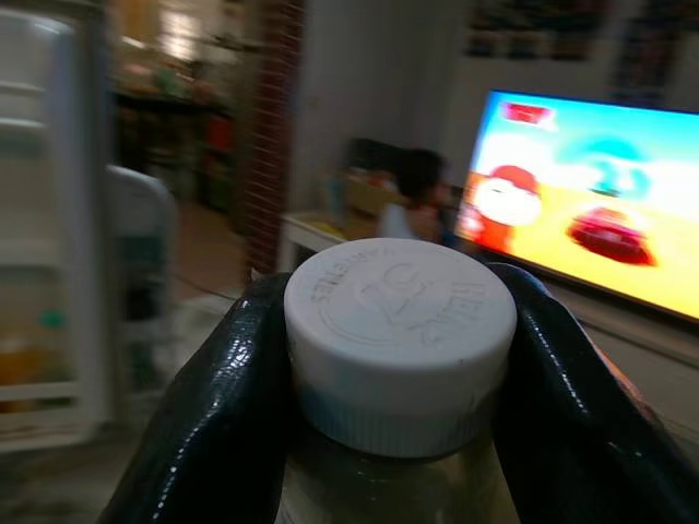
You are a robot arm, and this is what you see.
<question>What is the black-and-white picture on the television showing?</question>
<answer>The picture is in color, with a bright cartoon-like scene.</answer>
<question>What's the camera's distance to the white screw cap at (400, 333)?</question>
<answer>Roughly 2.5 inches from the viewpoint.</answer>
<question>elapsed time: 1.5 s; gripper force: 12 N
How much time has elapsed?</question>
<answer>The elapsed time is 1.5 s.</answer>
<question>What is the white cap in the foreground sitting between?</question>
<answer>Two shiny black gripper fingers.</answer>
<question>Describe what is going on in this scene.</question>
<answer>Two glossy black gripper fingers hold a container with a white ribbed lid close to the camera. Behind it is a blurry room with a lit television showing a colorful cartoon, a person with dark hair near a white table, and a brick-patterned column. On the left, an open fridge-like door with shelves is partly in view.</answer>
